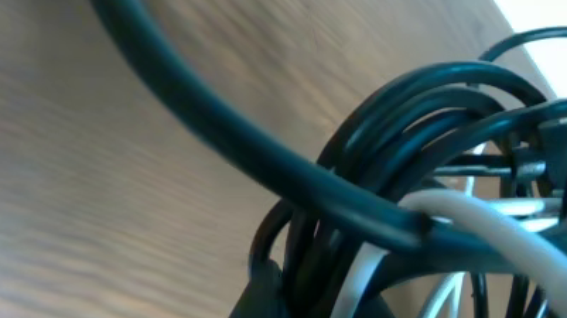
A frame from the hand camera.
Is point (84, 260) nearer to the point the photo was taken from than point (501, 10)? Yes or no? Yes
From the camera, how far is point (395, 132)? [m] Somewhere near 0.100 meters.
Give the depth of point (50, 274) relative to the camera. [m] Depth: 0.249 meters.
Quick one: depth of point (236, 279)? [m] Close to 0.326 meters.
